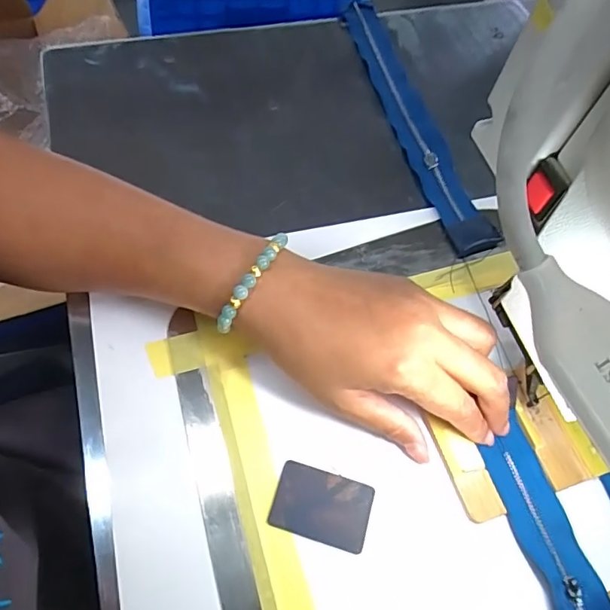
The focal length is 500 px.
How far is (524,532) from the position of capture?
0.273 metres

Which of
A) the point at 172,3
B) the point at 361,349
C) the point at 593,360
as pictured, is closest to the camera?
the point at 593,360

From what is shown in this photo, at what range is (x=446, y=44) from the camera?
45.5cm

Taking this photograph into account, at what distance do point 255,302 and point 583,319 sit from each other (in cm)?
15.4

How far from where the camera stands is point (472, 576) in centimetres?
26.8

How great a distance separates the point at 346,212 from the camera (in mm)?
363

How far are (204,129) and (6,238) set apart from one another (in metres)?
0.184

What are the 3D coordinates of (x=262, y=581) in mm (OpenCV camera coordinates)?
(-21, 139, 254)

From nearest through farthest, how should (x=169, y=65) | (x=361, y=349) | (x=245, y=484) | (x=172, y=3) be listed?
(x=361, y=349) → (x=245, y=484) → (x=169, y=65) → (x=172, y=3)

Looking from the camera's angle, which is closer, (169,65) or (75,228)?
(75,228)

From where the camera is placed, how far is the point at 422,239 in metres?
0.360

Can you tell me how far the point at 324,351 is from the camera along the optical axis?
0.254 meters

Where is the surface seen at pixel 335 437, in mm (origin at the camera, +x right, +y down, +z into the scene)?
(18, 76, 289)

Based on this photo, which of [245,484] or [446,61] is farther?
[446,61]

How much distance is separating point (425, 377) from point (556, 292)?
0.104 m

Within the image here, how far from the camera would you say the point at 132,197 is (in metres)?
0.293

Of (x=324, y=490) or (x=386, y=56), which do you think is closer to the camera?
(x=324, y=490)

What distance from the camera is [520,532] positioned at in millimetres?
272

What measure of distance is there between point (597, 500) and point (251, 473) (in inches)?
7.71

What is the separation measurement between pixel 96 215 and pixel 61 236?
2.2cm

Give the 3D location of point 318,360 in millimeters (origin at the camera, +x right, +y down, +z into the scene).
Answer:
(7, 28, 257)

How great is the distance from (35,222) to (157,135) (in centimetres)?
15.2

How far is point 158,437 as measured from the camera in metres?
0.280
